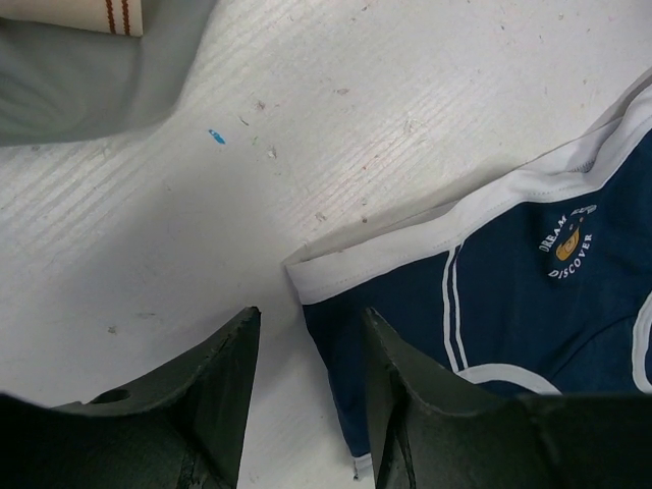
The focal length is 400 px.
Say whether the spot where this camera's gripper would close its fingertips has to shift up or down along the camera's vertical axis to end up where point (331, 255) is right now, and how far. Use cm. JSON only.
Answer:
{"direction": "up", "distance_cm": 2.1}

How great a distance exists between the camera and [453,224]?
17.2 cm

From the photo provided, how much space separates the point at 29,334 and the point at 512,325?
20.3 centimetres

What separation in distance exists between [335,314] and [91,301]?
90 millimetres

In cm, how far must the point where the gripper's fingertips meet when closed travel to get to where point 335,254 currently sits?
2.6

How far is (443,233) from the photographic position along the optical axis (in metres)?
0.171

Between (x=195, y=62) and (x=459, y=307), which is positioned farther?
(x=459, y=307)

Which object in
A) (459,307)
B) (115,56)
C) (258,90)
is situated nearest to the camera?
(115,56)

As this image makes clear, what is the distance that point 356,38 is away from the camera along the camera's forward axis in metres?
0.140

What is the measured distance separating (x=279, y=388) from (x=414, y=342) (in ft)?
0.207

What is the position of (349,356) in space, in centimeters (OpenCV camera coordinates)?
(0.7, 4.6, 17.0)

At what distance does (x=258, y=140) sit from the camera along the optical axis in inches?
5.48

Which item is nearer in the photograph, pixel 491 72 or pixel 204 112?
pixel 204 112

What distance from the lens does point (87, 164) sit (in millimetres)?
125

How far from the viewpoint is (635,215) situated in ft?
0.663

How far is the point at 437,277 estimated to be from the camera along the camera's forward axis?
6.85 inches

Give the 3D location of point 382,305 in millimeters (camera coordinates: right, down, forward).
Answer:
(21, 24, 170)

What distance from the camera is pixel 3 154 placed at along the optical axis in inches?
4.64

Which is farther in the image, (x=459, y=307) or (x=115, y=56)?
(x=459, y=307)

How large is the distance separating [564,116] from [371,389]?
0.152 meters

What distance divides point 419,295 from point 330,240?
4.9 cm

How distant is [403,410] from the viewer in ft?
0.222

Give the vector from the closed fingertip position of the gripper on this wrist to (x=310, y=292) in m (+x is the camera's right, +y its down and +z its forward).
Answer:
(-0.001, -0.007, 0.009)

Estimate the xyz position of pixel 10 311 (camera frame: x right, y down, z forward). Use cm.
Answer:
(-10.6, 2.1, 12.9)

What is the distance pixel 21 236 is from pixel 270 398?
4.26 inches

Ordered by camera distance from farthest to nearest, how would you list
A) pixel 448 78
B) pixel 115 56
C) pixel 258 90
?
pixel 448 78, pixel 258 90, pixel 115 56

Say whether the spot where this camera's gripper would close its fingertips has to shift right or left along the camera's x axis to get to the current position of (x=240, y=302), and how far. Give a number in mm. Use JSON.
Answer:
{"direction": "left", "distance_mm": 27}
